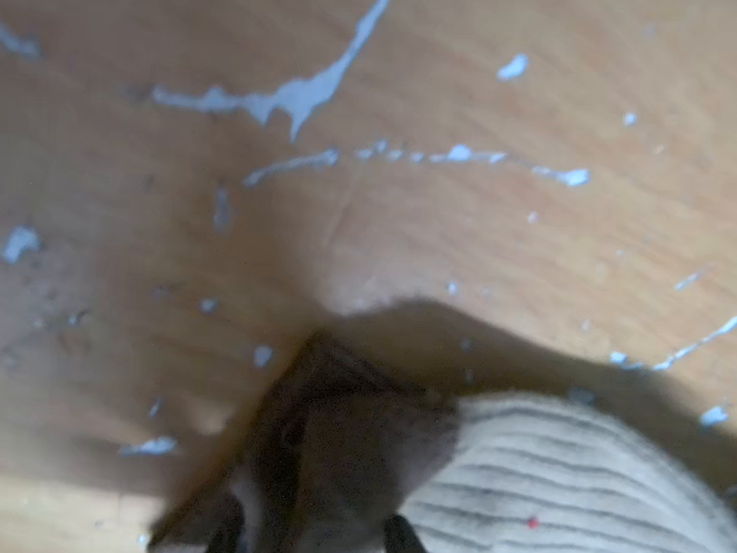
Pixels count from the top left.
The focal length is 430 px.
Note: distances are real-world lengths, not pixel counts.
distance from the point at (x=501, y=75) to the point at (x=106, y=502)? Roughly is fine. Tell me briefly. Just about 11 cm.
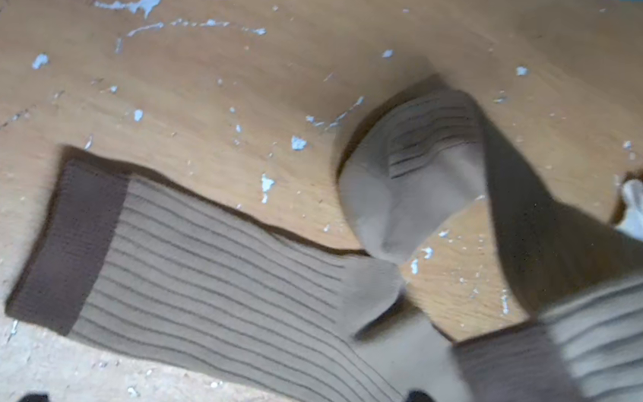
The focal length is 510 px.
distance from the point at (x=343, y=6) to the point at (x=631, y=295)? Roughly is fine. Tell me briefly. Just about 16 cm.
